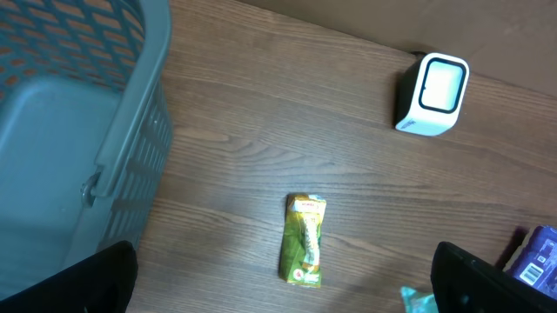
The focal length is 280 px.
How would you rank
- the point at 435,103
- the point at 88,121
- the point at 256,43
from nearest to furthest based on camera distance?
the point at 88,121 < the point at 435,103 < the point at 256,43

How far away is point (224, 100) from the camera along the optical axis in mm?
482

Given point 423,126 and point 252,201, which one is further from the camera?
point 423,126

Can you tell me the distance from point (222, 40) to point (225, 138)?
17.9 cm

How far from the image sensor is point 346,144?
0.503 metres

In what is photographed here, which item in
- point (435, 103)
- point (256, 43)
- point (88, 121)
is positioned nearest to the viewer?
point (88, 121)

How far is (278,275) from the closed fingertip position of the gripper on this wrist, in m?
0.385

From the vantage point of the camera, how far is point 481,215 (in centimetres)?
52.1

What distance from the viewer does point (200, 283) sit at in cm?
42.9

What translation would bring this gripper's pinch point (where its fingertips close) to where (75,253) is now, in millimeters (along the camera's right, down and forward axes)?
(-135, 30, 91)

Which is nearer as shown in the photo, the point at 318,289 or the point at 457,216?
the point at 318,289

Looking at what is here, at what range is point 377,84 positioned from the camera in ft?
1.749

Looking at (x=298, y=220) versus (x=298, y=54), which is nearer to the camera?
(x=298, y=220)

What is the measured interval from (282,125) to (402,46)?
288 mm

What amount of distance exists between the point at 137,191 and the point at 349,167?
1.100ft

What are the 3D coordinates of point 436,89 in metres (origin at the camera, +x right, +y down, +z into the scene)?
(0.261, -0.112, 0.467)

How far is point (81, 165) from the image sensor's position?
1.359ft

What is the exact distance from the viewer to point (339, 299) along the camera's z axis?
0.456 metres

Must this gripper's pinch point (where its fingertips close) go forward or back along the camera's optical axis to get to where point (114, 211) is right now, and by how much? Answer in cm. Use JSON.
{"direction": "forward", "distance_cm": 16.1}

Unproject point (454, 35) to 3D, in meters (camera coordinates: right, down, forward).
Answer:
(0.305, -0.212, 0.486)

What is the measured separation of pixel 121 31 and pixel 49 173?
0.910ft

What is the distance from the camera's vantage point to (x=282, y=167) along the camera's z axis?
47.8 centimetres

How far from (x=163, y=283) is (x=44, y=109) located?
0.313m

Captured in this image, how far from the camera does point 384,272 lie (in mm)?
475

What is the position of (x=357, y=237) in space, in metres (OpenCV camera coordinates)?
(0.132, 0.137, 0.478)

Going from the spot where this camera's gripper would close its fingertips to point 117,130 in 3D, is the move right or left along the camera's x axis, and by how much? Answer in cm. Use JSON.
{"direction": "left", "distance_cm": 10.2}

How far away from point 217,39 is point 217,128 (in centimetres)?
16.3
